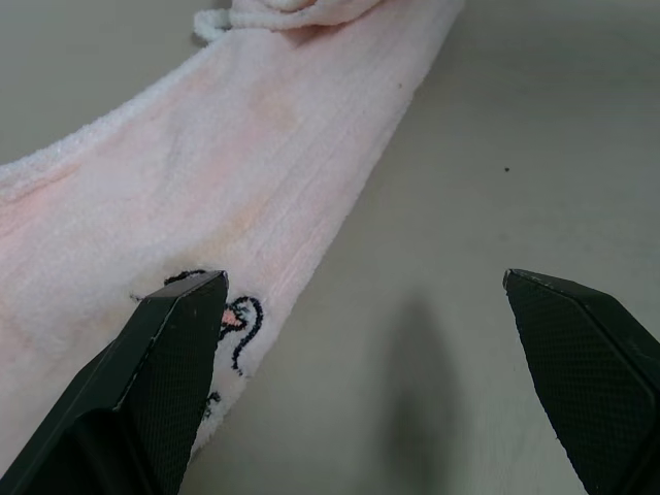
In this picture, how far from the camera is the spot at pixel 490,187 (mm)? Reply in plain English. Close to 155 mm.
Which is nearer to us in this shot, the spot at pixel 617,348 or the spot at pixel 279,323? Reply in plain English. Looks like the spot at pixel 617,348.
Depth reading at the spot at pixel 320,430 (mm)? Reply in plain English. Somewhere near 111 mm.
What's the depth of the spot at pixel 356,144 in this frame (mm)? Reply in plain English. The spot at pixel 356,144 sits about 163 mm away.
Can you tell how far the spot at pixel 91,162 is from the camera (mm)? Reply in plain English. It's about 145 mm away.
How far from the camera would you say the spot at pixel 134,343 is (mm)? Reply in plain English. Maybe 65 mm.
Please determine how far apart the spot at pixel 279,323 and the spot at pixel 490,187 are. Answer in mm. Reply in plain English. 95 mm
